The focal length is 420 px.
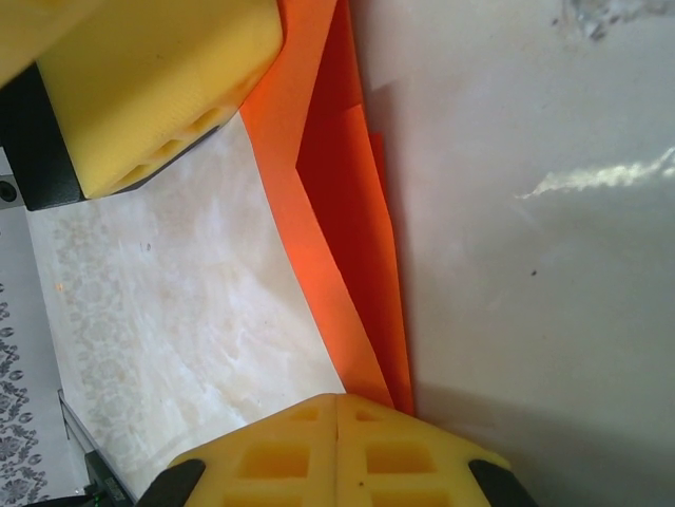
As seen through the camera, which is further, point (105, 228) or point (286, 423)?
point (105, 228)

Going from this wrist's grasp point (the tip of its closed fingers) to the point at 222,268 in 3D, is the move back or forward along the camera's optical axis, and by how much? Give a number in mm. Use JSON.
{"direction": "forward", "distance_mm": 42}

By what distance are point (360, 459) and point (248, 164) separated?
8.0 centimetres

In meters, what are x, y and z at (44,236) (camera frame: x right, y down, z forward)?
(-0.296, -0.022, 0.414)

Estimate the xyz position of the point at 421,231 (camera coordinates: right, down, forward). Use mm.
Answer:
(15, -5, 75)

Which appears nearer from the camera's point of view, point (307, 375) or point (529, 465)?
point (529, 465)

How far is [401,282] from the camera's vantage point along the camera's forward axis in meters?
0.080

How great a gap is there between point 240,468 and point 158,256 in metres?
0.132

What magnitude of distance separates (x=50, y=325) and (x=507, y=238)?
0.583 metres

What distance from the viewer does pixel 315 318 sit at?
0.096 meters

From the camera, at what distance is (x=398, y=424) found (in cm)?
7.5

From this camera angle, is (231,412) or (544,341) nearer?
(544,341)

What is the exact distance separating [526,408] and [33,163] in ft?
0.358

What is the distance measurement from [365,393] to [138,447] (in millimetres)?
239

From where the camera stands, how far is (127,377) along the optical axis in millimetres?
254

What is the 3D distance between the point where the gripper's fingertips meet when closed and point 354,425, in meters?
0.020

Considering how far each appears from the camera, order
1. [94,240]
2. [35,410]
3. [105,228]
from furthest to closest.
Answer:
[35,410] > [94,240] > [105,228]

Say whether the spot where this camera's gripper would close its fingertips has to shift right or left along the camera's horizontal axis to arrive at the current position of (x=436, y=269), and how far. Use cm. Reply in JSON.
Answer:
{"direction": "right", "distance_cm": 1.7}

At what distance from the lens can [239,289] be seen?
0.128 metres

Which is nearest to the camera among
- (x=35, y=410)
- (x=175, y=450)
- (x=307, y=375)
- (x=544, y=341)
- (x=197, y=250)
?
(x=544, y=341)

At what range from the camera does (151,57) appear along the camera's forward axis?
7.8cm

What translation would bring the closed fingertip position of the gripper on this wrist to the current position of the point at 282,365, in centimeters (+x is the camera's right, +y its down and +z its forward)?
(-1.6, -0.5, 2.4)

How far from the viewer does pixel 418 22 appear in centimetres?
6.9

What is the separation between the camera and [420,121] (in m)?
0.071

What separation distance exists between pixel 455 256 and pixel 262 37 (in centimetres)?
5.4

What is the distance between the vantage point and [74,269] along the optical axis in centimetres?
32.6

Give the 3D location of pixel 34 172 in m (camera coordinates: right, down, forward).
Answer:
(-0.067, -0.019, 0.091)
